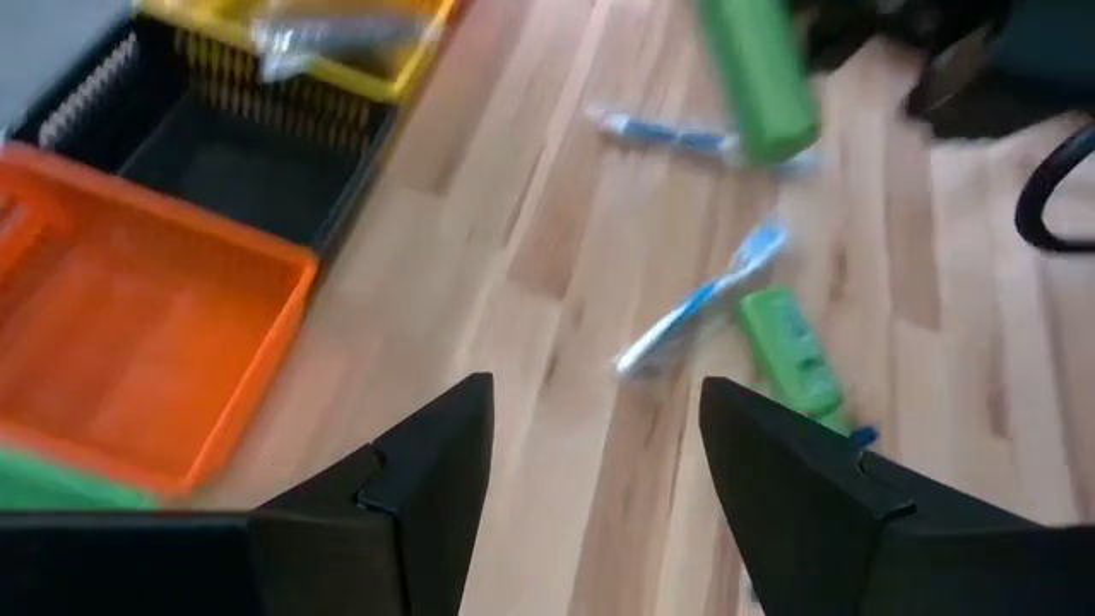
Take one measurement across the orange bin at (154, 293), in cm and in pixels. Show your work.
Actual size: about 12.0 cm
Edges: (72, 465), (163, 198)
Size in the image = sqrt((163 - 72)^2 + (465 - 198)^2) = 282 px
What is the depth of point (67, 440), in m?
0.251
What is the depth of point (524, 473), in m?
0.295
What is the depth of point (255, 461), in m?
0.270
